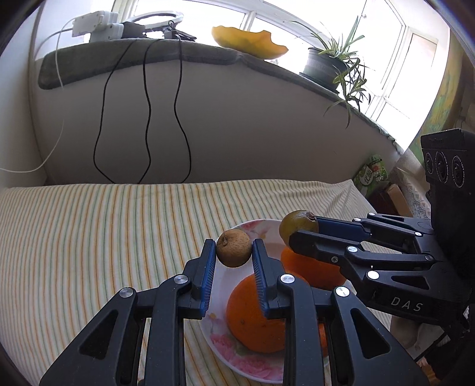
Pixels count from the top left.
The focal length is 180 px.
Query: A lid slides in horizontally and hides the potted plant only after hiding the small round brown fruit at pixel (233,246). From which side of the image does it enter: left or right?
Result: left
Query: Should a rope on the potted plant be pulled leftwards to centre it in the frame?
Result: yes
Query: In a camera coordinate system whose z axis points into the scene, would the small round brown fruit at pixel (233,246) sit at a lower z than the potted plant?
Result: yes
